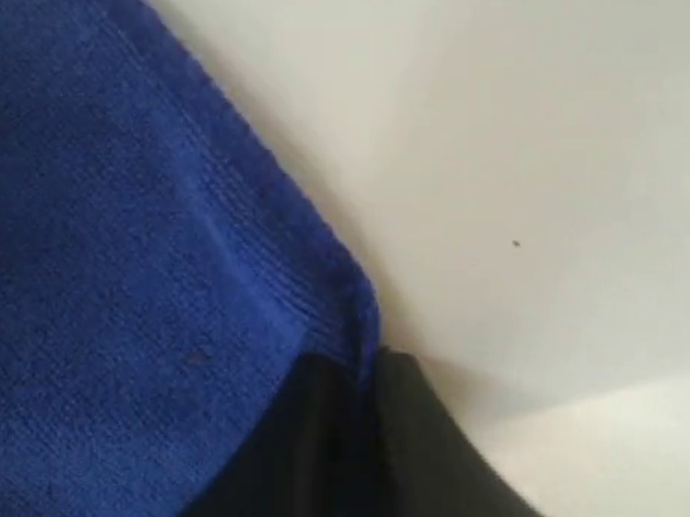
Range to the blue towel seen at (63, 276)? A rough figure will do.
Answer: The camera is 12 cm from the blue towel seen at (63, 276).
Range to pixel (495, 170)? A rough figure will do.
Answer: The camera is 11 cm from pixel (495, 170).
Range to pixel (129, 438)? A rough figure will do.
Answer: The camera is 12 cm from pixel (129, 438).
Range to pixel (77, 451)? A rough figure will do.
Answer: The camera is 12 cm from pixel (77, 451).
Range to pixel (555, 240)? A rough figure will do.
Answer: The camera is 11 cm from pixel (555, 240).
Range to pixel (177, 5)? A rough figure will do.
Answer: The camera is 11 cm from pixel (177, 5).
